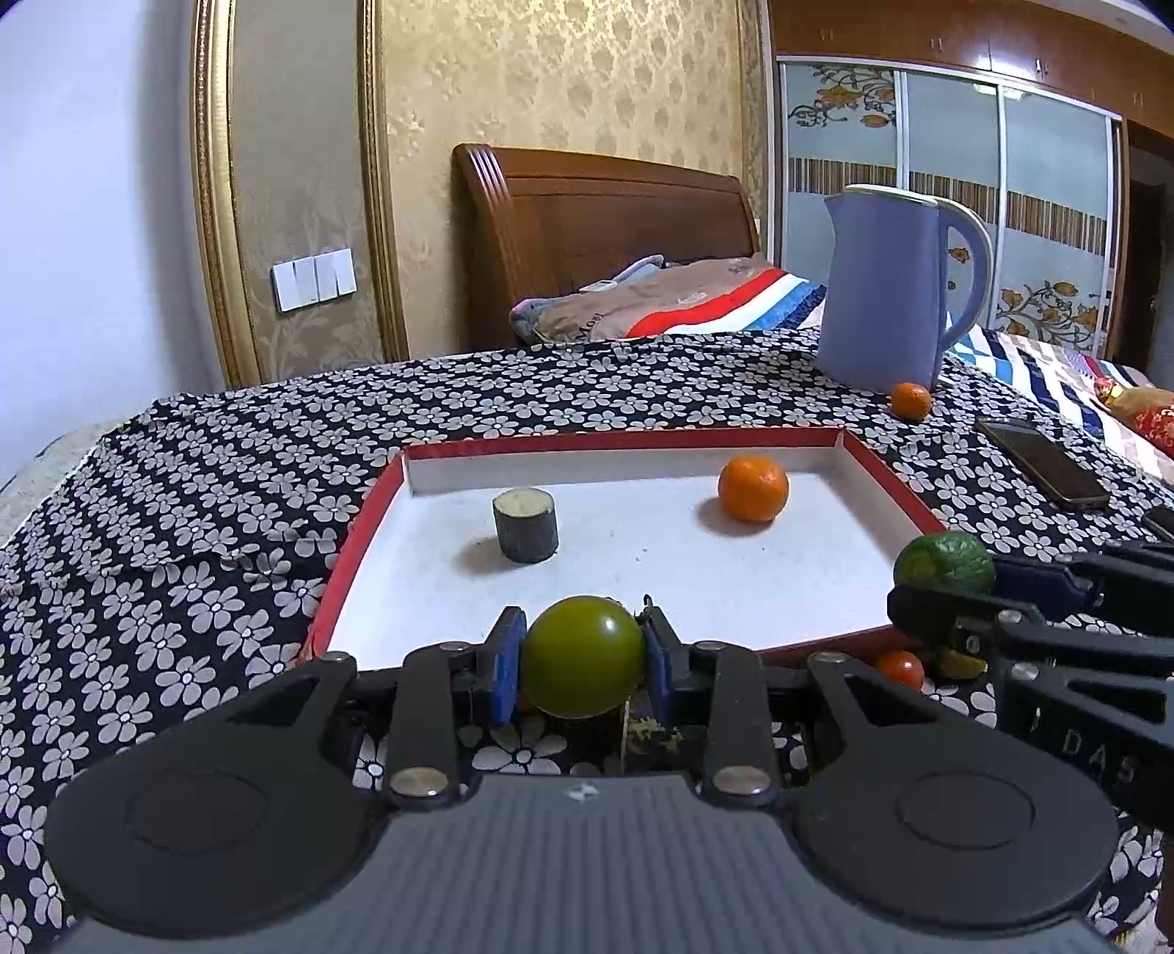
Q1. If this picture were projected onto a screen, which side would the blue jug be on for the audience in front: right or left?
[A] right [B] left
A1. [A] right

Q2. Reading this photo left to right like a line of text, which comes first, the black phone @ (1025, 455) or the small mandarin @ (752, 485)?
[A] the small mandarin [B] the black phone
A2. [A] the small mandarin

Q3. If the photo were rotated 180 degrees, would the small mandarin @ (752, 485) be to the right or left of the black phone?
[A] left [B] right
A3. [B] right

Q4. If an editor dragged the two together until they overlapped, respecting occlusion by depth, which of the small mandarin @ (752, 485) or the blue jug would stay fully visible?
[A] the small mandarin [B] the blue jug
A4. [A] the small mandarin

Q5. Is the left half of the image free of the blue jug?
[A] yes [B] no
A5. [A] yes

